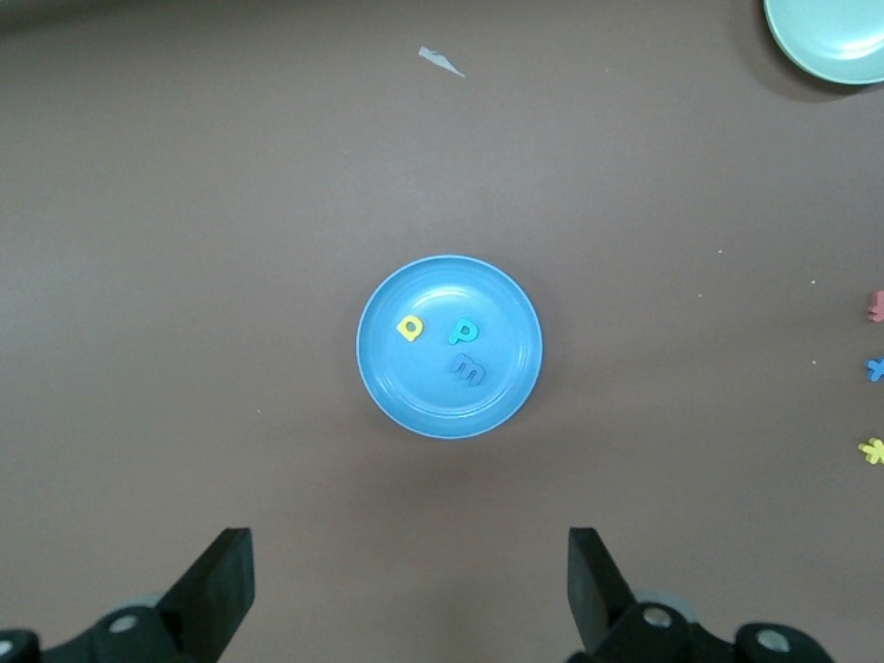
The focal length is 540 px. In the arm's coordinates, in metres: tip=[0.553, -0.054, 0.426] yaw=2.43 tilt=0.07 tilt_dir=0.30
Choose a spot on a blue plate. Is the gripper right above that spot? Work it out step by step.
Blue plate: at (449, 341)
Going straight down, the gripper lands at: (451, 337)
Gap right in the picture ≈ -0.002 m
Gap up in the picture ≈ -0.005 m
Picture right, in the arm's axes = (cos(yaw), sin(yaw)) = (cos(2.43), sin(2.43)) = (-0.757, 0.653)
Picture up, in the arm's axes = (-sin(yaw), cos(yaw)) = (-0.653, -0.757)
Move = gap right · picture right + gap up · picture up = -0.002 · (-0.757, 0.653) + (-0.005) · (-0.653, -0.757) = (0.005, 0.002) m
Target = tip + move = (0.553, -0.054) + (0.005, 0.002) = (0.558, -0.052) m
Length of the move = √(0.005² + 0.002²) = 0.005 m
Lined up (within 0.02 m)? 0.005 < 0.02, so yes
